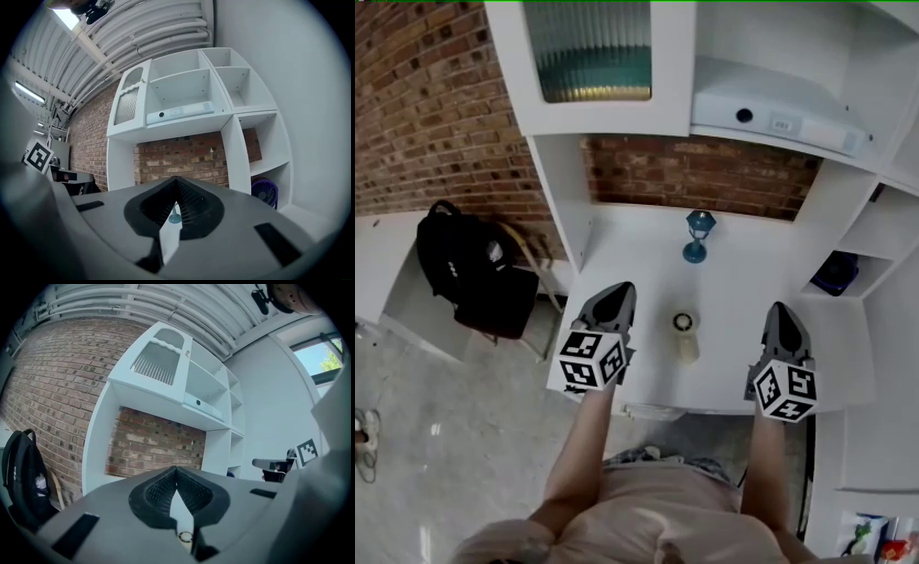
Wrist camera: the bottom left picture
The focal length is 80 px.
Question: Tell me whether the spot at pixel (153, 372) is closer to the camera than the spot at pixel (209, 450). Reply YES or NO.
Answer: YES

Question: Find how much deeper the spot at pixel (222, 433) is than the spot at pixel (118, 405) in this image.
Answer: 13.8 centimeters

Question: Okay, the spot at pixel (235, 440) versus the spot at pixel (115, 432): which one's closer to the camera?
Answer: the spot at pixel (115, 432)

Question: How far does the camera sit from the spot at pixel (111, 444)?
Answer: 46.5 centimeters

